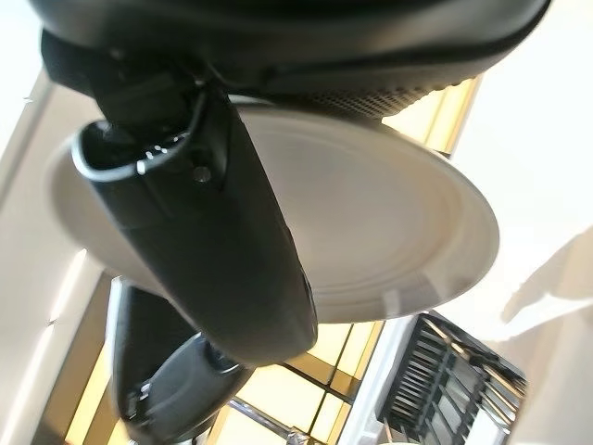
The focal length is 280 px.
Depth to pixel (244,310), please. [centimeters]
Close to 6.9 cm.
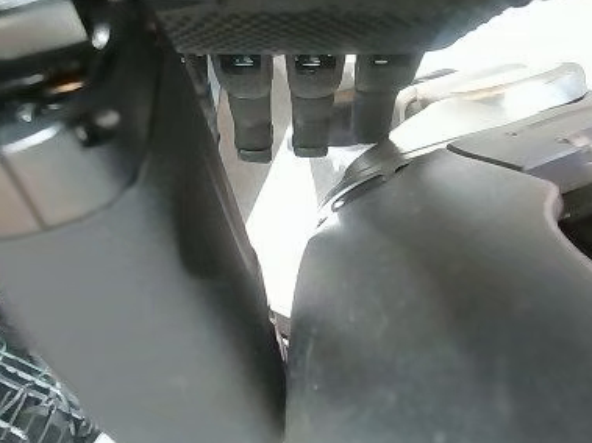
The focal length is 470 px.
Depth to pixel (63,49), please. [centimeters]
Close to 4.7 cm.
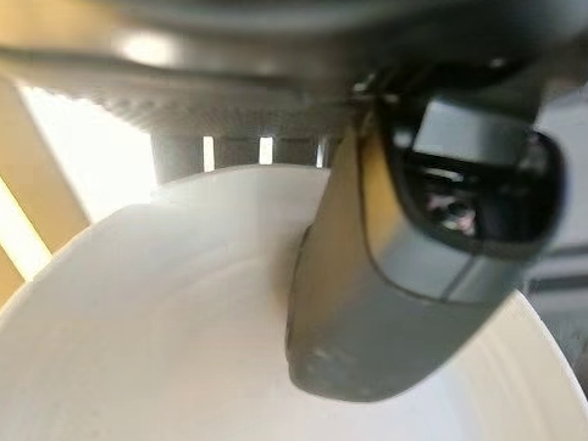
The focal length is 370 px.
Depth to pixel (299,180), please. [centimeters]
Close to 9.8 cm.
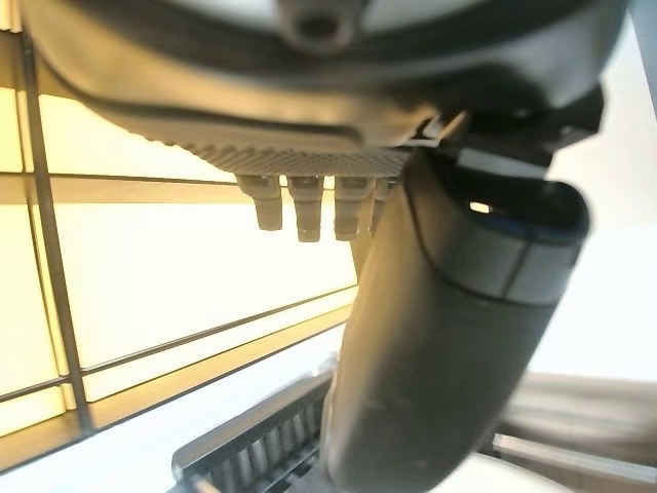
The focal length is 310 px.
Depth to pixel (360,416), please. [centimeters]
Close to 7.4 cm.
